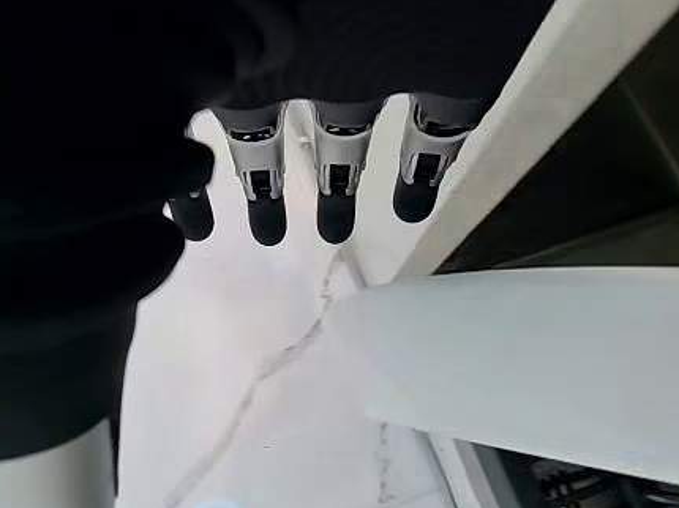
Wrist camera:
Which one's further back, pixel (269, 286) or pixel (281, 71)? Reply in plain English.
Pixel (269, 286) is further.

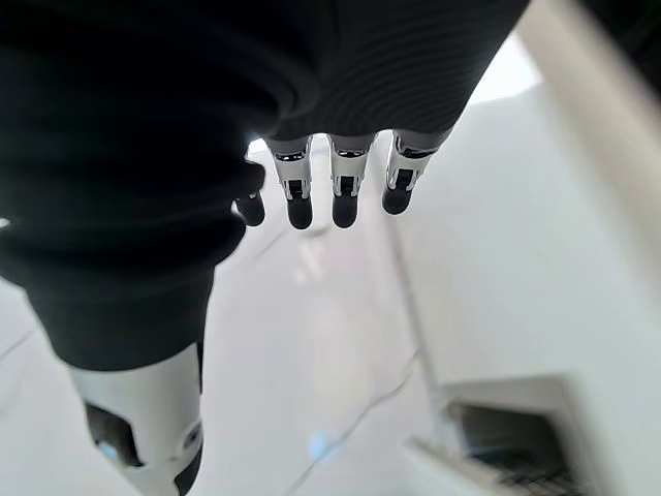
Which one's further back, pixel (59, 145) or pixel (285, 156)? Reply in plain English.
Pixel (285, 156) is further.

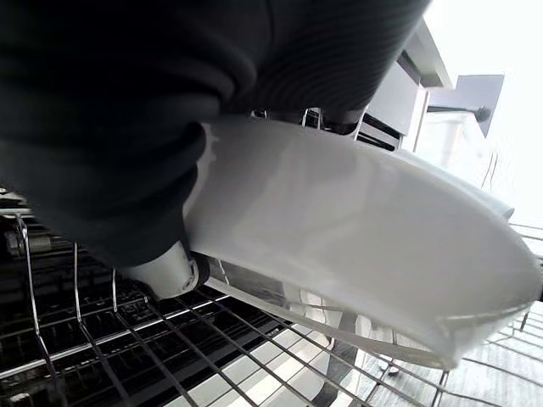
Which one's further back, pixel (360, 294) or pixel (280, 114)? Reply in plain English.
Pixel (280, 114) is further.

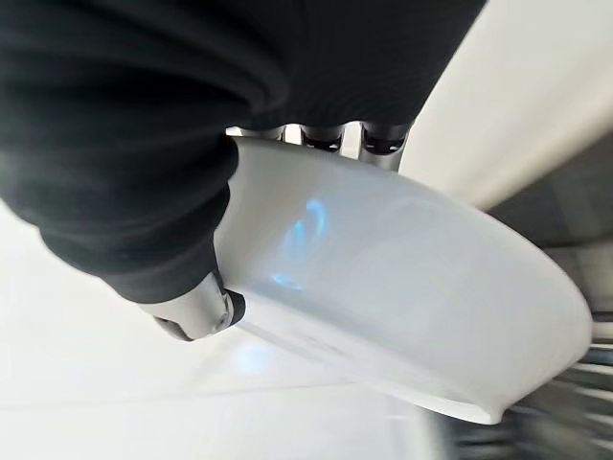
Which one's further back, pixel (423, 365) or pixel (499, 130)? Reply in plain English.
Pixel (499, 130) is further.

